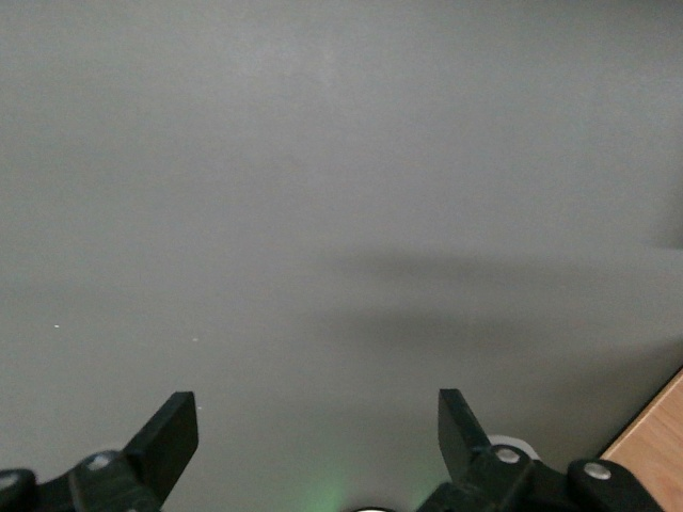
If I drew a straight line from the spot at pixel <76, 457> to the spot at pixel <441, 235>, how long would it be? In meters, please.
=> Around 0.667 m.
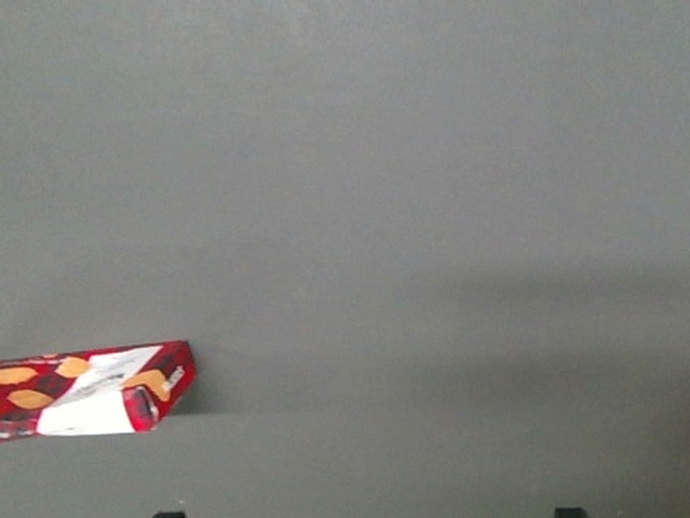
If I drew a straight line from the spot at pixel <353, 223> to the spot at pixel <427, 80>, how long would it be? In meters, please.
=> Around 0.139 m.
